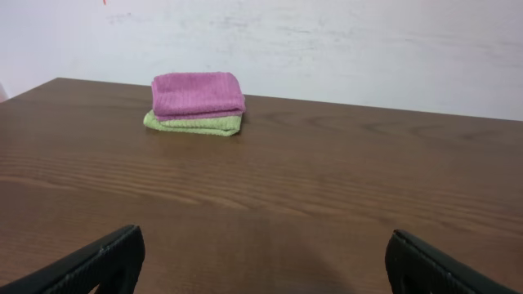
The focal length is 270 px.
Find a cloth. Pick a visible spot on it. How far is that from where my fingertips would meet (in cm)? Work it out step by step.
Where the fingertips would meet: pixel (260, 241), depth ~ 9.5 cm
Cloth: pixel (193, 95), depth ~ 46.9 cm
Forward = object depth - fingertip depth = 46.9 - 9.5 = 37.4 cm
Right of the fingertips ~ -12.3 cm
Down from the fingertips ~ -12.6 cm
Straight-line distance = sqrt(forward**2 + right**2 + down**2) = sqrt(37.4**2 + (-12.3)**2 + (-12.6)**2) = 41.3 cm
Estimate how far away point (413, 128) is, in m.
0.532
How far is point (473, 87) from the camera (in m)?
0.591
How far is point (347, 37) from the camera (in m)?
0.573
